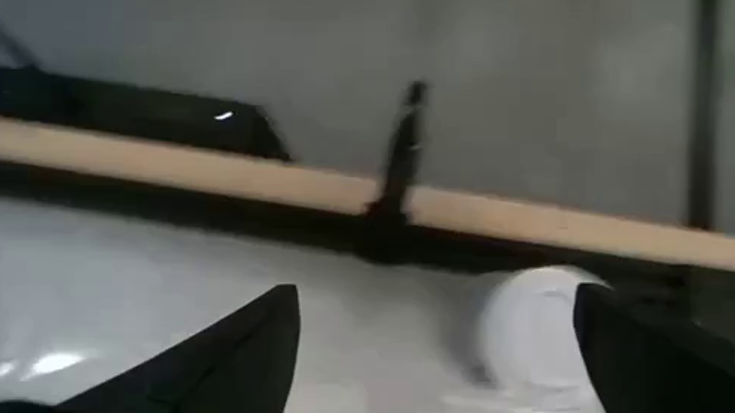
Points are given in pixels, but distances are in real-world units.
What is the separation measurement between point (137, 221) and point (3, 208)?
7.6cm

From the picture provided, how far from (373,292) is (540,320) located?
0.087 metres

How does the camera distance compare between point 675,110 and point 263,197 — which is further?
point 675,110

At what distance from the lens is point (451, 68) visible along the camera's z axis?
3.363 ft

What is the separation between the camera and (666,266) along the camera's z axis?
0.810ft

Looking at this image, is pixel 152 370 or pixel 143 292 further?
pixel 143 292

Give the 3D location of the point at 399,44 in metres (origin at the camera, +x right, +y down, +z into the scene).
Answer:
(0.068, -0.342, 1.036)

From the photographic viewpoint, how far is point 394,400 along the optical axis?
0.248 metres

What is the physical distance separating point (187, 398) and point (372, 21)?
1.071 m

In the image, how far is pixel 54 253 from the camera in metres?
0.273

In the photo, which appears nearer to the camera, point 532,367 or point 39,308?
point 532,367

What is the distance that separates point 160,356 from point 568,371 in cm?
21.5

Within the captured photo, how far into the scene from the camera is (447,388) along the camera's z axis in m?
0.248

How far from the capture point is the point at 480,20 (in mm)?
1045

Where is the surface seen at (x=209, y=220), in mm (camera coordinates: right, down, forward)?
(-85, 7, 268)

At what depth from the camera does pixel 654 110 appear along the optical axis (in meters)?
0.994

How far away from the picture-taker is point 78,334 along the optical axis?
0.862ft

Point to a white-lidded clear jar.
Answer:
(538, 323)
